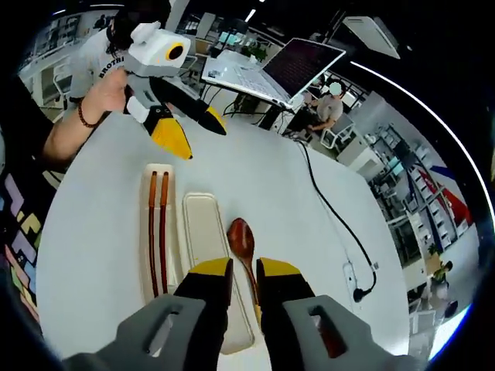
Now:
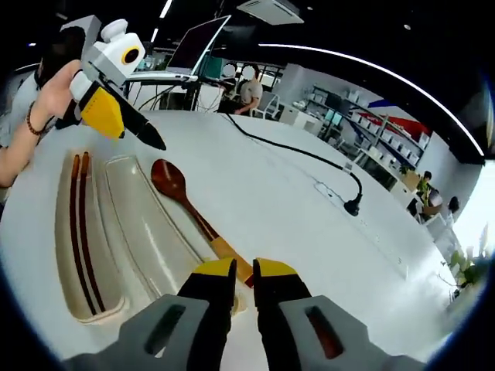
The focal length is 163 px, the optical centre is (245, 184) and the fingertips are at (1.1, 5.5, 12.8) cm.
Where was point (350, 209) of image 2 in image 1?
[356, 296]
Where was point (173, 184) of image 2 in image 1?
[245, 247]
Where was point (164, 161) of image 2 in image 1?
[243, 223]
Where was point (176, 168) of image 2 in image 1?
[250, 232]
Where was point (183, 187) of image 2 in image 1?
[251, 252]
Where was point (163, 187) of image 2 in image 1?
[236, 247]
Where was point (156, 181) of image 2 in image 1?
[232, 239]
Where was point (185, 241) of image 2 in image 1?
[239, 298]
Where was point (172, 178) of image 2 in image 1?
[246, 242]
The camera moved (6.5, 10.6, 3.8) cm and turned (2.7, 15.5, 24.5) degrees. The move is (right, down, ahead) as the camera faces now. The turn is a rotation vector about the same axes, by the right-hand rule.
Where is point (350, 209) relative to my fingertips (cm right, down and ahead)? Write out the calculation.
Same point in image 1: (356, 296)
Lens distortion: too large to triangulate
Depth ≈ 26.6 cm
Right of the camera ≈ 20.4 cm
Down from the camera ≈ 4.7 cm
Offset = (right, down, depth) − fingertips = (20.4, 4.7, 26.6) − (1.1, 5.5, 12.8) = (19.3, -0.8, 13.8) cm
If I closed now, would that point be between the fingertips? no
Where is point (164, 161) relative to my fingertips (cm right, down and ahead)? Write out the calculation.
Same point in image 1: (243, 223)
Lens distortion: small
Corrected for the turn = (243, 223) rotated by (-2.7, -15.5, -24.5) degrees = (218, 239)
Shift in y = 239 − 161 = 78 px
Pixels from centre = 239 − 184 = 55 px
Depth = (focal length × move down − pixels from centre × move ahead) / shift = (163 × 10.6 − 55 × 3.8) / 78 = (1727.8 − 209) / 78 = 1518.8 / 78 = 19.5 cm
Right of the camera ≈ -10.7 cm
Down from the camera ≈ -3.0 cm
Offset = (right, down, depth) − fingertips = (-10.7, -3.0, 19.5) − (1.1, 5.5, 12.8) = (-11.8, -8.5, 6.7) cm
If I closed now, would that point be between the fingertips? no
